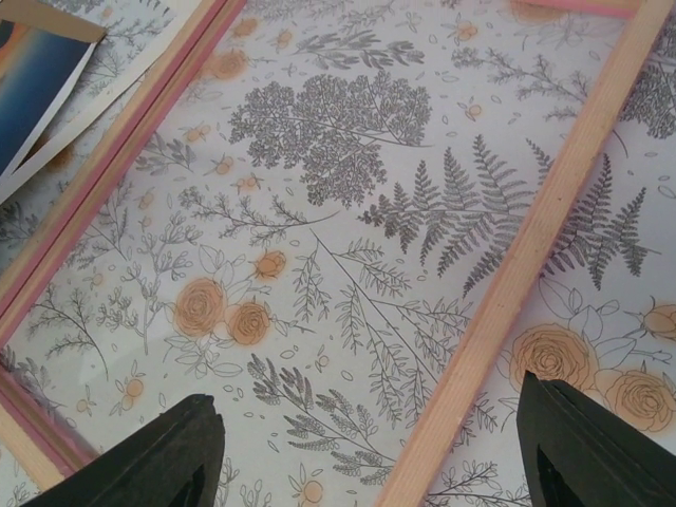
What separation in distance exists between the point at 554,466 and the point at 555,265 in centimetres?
17.1

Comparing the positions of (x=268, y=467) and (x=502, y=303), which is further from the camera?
(x=268, y=467)

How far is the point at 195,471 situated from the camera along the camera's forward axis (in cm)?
8.4

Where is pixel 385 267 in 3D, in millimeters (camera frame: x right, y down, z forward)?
(28, 8, 266)

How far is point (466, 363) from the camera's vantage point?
213mm

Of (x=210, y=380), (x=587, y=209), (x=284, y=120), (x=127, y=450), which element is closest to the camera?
(x=127, y=450)

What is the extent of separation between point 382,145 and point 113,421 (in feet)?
0.81

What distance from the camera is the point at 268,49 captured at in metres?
0.37

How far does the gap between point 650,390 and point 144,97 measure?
388 millimetres

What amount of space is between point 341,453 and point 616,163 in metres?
0.22

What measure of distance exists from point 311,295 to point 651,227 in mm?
189

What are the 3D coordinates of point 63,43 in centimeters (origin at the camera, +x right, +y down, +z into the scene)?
(-27.4, -21.0, 46.5)

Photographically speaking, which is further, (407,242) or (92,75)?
(92,75)

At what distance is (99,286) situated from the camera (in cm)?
33.8

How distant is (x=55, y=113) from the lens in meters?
0.42

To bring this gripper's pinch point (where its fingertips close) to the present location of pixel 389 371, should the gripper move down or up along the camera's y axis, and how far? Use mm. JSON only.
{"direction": "down", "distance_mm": 29}

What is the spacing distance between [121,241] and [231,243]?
97mm

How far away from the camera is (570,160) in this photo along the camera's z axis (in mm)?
230

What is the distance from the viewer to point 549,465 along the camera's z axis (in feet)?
0.28

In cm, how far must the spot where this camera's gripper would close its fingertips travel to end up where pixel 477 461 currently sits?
14.9

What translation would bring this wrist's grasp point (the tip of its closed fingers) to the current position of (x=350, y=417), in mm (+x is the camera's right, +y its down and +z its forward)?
(0, 54, 148)

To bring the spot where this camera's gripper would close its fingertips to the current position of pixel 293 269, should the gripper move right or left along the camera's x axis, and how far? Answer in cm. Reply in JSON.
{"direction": "left", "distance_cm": 3.4}

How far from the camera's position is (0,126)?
0.45 metres

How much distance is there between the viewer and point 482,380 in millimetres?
209

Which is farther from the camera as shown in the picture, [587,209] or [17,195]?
[17,195]

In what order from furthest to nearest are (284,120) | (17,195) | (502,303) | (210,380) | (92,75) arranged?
(92,75)
(17,195)
(284,120)
(210,380)
(502,303)

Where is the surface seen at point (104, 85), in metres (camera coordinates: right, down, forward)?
(-0.215, -0.155, 0.426)
